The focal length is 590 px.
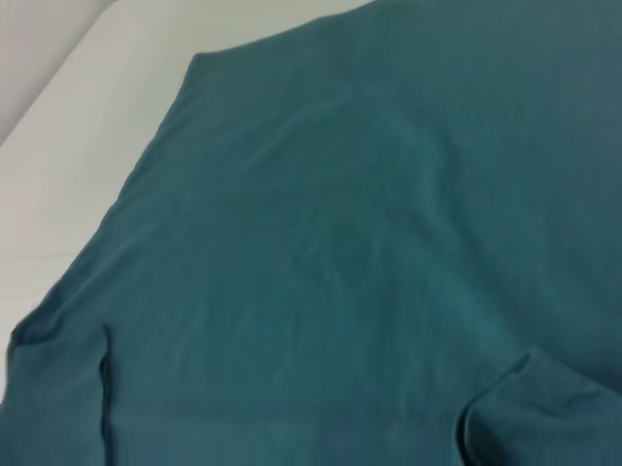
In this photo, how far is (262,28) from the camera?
0.708 m

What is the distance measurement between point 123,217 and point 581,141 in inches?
16.10

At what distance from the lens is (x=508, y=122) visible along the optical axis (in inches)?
16.42

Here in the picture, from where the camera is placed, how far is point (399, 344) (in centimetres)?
34.3

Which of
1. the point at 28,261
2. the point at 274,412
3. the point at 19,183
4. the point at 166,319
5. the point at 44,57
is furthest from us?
the point at 44,57

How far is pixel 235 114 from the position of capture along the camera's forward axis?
1.991 ft

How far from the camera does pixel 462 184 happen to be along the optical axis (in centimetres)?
39.9

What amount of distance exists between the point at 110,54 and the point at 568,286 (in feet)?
2.589

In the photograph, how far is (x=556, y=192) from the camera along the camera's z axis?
1.182 ft

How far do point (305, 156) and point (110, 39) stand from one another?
58.9cm

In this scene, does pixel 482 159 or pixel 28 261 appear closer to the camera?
pixel 482 159

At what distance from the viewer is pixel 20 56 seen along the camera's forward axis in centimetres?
89.3

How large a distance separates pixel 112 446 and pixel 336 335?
6.75 inches

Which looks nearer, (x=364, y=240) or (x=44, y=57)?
(x=364, y=240)

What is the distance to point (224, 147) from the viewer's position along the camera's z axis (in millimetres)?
575

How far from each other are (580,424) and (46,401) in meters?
0.378

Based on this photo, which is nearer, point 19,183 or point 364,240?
point 364,240

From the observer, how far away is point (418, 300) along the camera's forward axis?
1.169 feet

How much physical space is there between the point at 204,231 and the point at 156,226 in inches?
2.51

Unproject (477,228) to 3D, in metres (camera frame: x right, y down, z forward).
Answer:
(0.101, -0.004, 0.370)

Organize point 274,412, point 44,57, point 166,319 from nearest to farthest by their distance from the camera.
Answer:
point 274,412 → point 166,319 → point 44,57

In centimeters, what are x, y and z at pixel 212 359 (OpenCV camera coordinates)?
(-7.2, 8.6, 40.4)

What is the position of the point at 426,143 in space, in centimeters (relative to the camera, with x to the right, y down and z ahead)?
(8.2, -6.9, 44.3)
